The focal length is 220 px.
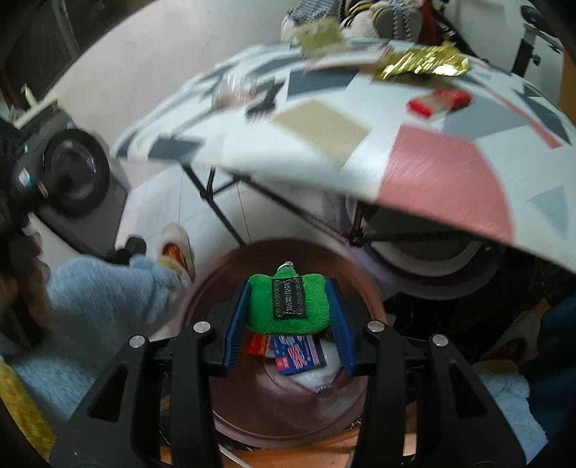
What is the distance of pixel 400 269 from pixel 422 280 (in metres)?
0.049

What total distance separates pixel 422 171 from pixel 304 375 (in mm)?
401

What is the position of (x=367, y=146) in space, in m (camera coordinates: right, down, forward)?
(0.048, -0.051, 0.122)

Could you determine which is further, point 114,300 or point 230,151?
point 114,300

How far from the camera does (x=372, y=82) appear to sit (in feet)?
0.591

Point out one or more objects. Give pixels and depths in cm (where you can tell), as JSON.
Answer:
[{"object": "blue fleece sleeve", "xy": [97, 299]}, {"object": "green pouch", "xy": [288, 304], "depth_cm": 10.5}]

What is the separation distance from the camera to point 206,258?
744mm

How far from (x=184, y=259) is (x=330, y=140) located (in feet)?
2.256

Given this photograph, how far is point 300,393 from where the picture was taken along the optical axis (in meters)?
0.357

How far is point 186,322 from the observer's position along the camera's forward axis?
0.845 feet

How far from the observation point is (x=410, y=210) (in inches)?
4.04

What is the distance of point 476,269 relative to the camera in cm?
31.4

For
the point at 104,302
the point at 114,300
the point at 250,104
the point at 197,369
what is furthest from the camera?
the point at 114,300

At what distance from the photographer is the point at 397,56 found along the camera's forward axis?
0.169 metres

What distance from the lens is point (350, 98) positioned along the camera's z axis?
163mm

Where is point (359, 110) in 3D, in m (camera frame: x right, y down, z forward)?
(0.055, -0.093, 0.147)

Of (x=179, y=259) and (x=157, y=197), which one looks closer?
(x=179, y=259)

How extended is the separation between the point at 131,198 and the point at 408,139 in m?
1.515
